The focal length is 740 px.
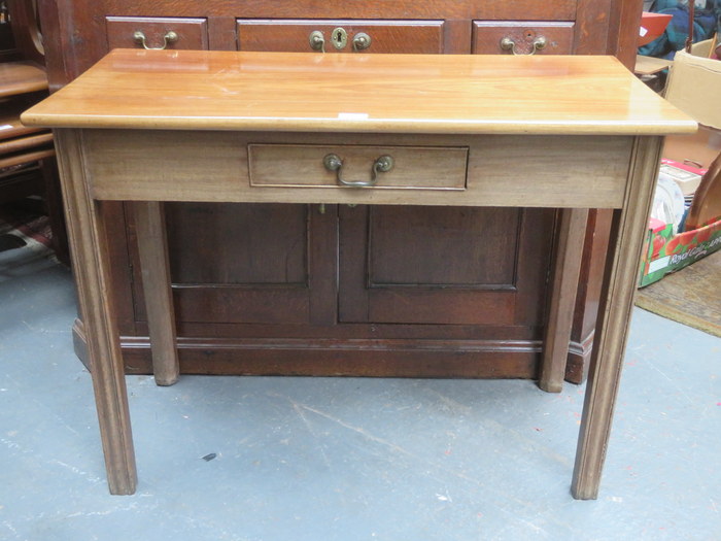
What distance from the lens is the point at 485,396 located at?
1.93 m

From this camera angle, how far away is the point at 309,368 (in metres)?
2.00

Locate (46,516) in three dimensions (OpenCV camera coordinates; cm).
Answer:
(-64, 51, 151)

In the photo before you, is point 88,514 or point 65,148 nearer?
point 65,148

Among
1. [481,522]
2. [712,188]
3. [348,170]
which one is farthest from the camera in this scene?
[712,188]

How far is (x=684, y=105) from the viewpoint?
2.99m

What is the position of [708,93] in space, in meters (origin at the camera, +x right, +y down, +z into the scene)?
(1.36, -0.69, 2.87)

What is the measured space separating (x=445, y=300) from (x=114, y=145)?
98cm

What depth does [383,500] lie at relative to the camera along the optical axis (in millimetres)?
1563

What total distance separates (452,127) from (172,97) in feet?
1.61

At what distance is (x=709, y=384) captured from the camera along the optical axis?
77.9 inches

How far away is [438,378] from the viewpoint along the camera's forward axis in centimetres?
200

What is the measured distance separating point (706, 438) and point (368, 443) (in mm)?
814

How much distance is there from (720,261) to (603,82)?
1640mm

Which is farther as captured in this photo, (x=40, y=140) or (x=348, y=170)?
(x=40, y=140)

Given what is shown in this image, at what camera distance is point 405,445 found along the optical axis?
1730mm

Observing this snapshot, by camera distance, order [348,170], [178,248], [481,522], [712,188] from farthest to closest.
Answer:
[712,188] → [178,248] → [481,522] → [348,170]

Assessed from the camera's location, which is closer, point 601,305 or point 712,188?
point 601,305

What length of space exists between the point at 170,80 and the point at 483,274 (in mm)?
930

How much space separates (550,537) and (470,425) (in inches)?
15.0

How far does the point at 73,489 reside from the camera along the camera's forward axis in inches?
62.4

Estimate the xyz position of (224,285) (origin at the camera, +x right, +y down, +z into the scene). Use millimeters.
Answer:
(-356, 40, 1916)

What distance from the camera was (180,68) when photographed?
1.46 m
